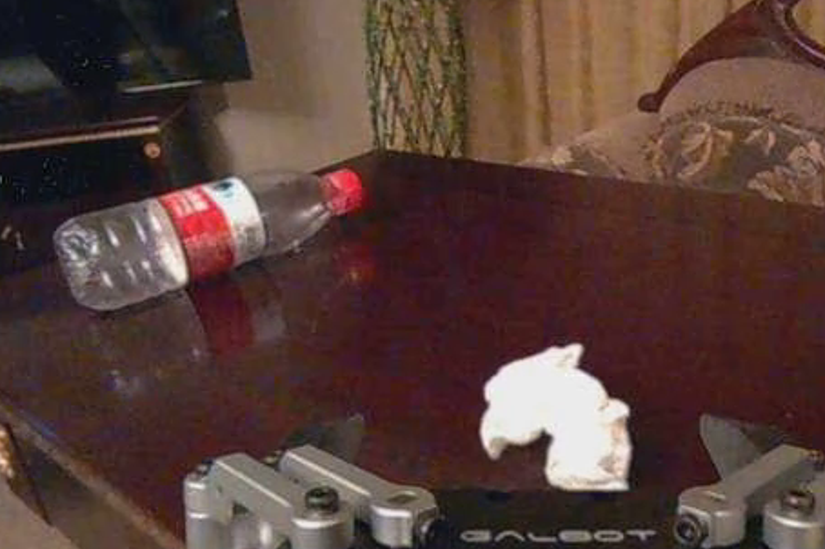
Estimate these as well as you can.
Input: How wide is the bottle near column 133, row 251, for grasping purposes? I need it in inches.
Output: Approximately 2.3 inches
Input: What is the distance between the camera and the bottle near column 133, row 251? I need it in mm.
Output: Approximately 441 millimetres
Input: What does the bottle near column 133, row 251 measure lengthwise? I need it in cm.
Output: Approximately 20.8 centimetres
